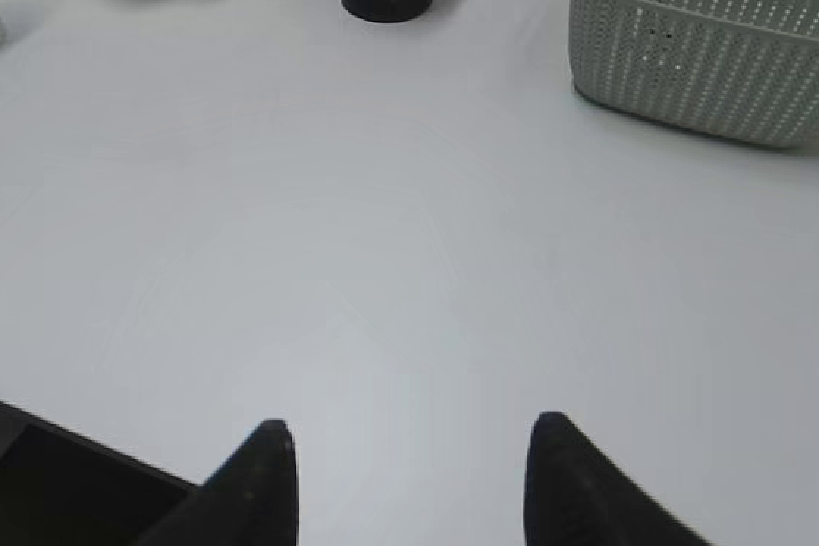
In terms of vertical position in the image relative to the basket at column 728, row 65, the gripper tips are further down.
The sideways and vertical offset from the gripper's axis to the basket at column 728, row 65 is 19.3 cm right and 3.4 cm up.
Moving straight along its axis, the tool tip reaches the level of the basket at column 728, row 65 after 35.3 cm.
